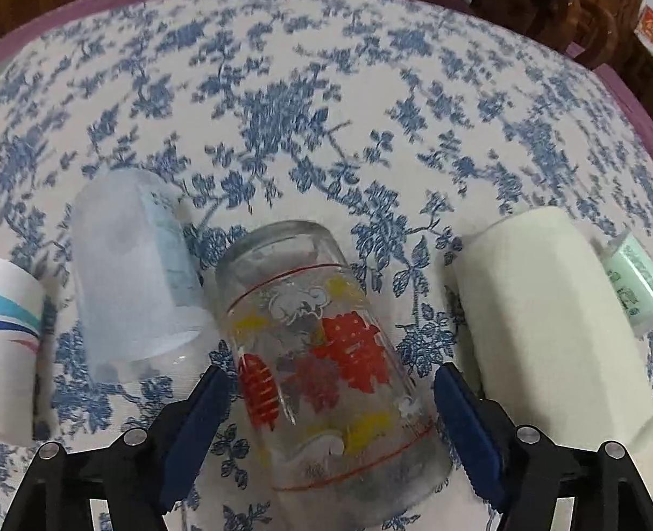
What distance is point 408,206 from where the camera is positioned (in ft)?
0.627

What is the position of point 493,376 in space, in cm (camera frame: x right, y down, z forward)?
(7.1, 4.7, 12.2)

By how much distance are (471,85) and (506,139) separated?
0.239 feet

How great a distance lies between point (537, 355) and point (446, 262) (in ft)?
0.282

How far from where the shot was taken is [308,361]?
9.2 cm

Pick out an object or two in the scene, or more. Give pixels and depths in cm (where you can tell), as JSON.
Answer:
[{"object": "clear glass cup", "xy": [328, 364]}, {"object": "white tumbler", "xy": [548, 315], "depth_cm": 10.3}, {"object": "frosted plastic cup", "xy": [134, 272], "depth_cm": 10.6}, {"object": "floral tablecloth", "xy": [312, 95], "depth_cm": 22.2}, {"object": "green yogurt cup", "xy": [640, 283]}]

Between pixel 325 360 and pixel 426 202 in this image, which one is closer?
pixel 325 360

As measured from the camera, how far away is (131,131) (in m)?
0.194

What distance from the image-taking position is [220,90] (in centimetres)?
21.6

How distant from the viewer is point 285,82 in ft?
0.741

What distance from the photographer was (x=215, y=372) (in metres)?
0.097

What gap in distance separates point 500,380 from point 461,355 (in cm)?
4.2

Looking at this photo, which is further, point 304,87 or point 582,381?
point 304,87

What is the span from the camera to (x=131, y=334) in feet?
0.339

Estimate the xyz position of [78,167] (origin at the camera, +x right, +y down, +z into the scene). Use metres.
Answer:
(-0.176, -0.072, 0.179)

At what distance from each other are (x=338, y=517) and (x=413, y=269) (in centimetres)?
13.1

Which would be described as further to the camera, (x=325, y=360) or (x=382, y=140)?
(x=382, y=140)

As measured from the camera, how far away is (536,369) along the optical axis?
0.100 m
